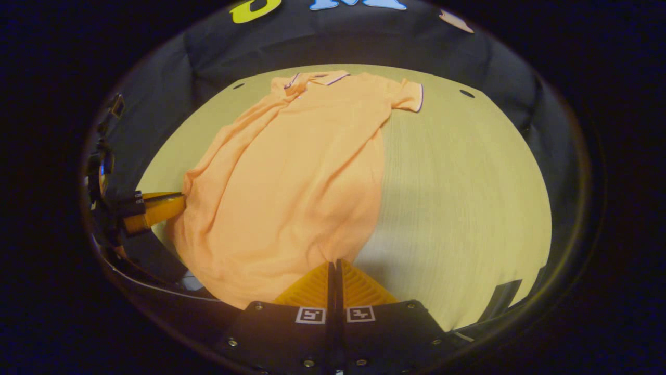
Q1. Give the 3D distance separating the spot at <219, 101> and the spot at <316, 281>. I need it in mm. Tell me briefly.
A1. It comes to 656 mm.

Q2. What's the z-distance of the spot at <392, 235> from the camera? I need it in mm. Tell me briefly.
A2. The camera is 143 mm from the spot at <392, 235>.

Q3. Camera-to-spot at <219, 101> range? I need it in mm. Tell me briefly.
A3. Looks like 402 mm.

